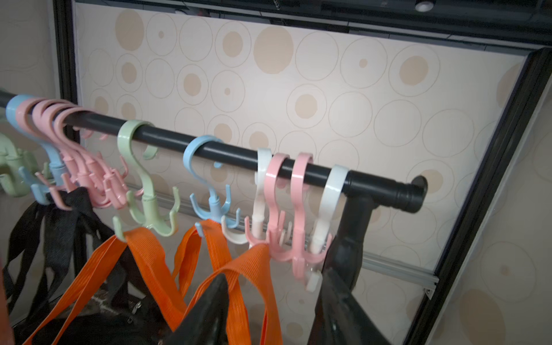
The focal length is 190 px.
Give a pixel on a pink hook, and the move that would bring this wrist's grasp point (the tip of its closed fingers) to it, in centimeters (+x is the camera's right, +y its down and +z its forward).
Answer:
[276, 239], offset (0.1, 1.3, 9.6)

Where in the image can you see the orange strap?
(239,268)

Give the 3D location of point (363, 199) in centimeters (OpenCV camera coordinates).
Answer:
(7.5, 2.2, 16.4)

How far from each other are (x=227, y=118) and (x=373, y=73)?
0.391 metres

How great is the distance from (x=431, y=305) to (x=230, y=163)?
0.648 m

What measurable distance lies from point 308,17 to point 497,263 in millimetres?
641

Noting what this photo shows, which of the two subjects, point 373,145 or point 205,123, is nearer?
point 373,145

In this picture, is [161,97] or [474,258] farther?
[161,97]

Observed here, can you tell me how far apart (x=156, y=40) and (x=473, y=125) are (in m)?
0.842

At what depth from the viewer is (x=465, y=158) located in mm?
455

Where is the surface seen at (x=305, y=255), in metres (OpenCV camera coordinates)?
(0.029, 0.075, 0.184)

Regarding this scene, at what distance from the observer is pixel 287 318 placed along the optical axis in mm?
654

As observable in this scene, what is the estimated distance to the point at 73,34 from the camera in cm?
60.2

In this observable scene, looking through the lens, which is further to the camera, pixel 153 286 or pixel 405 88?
pixel 405 88

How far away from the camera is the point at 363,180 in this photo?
16.3 cm

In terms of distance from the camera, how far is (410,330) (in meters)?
0.553

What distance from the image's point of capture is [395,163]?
0.488 meters

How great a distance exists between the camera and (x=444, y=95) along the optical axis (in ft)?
1.440

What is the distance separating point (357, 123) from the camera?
1.598 feet
